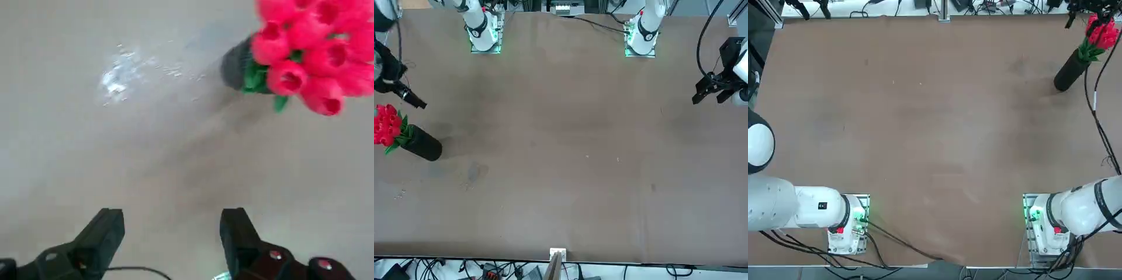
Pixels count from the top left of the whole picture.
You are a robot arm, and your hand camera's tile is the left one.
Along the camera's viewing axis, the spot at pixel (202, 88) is 20.3 inches out.
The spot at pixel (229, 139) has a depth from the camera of 21.6 inches.
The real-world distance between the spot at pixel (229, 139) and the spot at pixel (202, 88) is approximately 5.4 inches.
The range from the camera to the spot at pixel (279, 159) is 22.2 inches.
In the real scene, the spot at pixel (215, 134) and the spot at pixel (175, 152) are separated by 4.1 inches, point to point.
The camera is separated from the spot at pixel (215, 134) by 21.4 inches.
